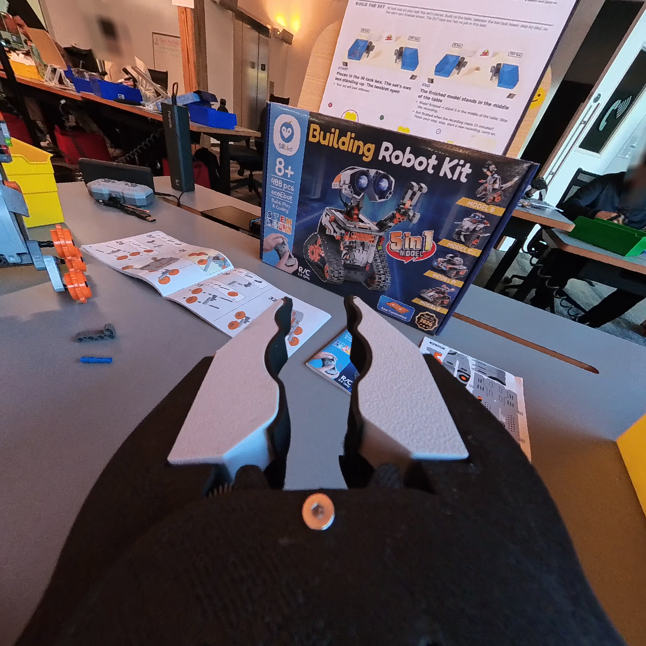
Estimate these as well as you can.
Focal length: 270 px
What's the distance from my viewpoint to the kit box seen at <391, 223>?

34.6 cm

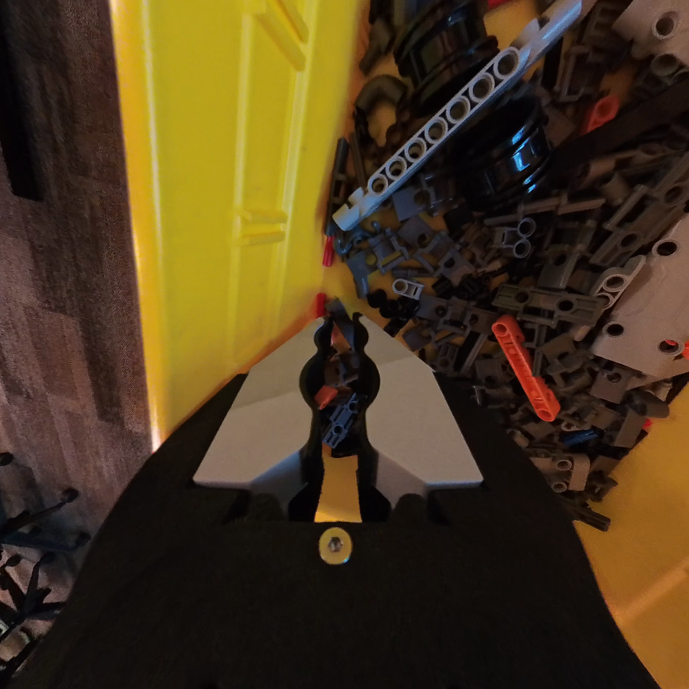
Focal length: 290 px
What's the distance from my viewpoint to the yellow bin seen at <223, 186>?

6.8 cm

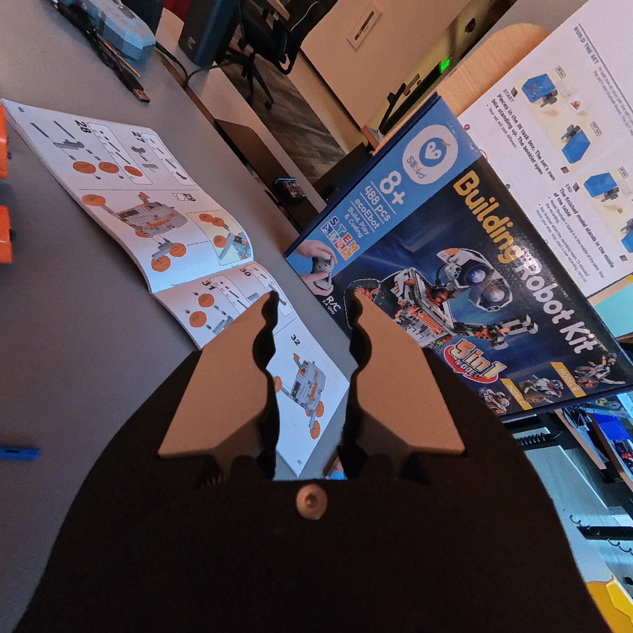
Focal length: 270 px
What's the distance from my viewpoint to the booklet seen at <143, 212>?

22.8 cm

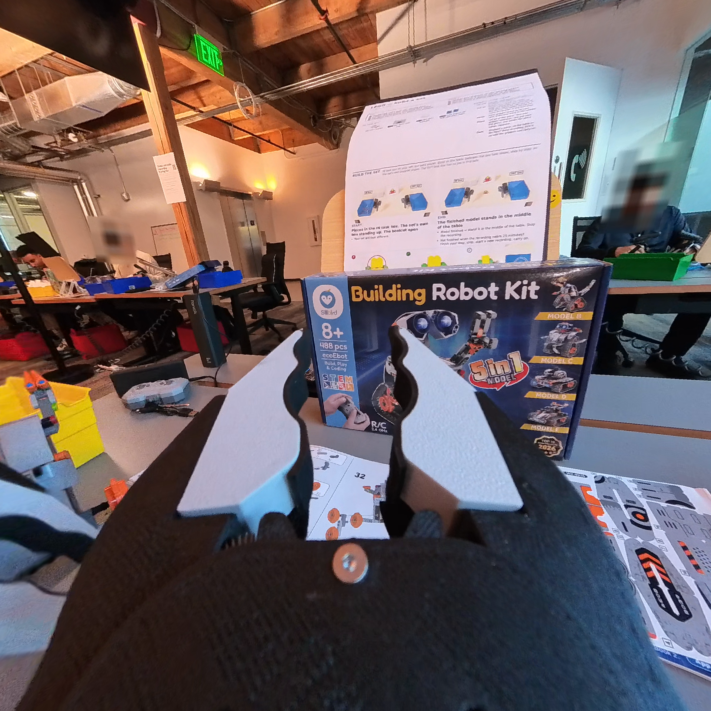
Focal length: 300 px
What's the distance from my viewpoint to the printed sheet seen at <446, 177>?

42.7 cm

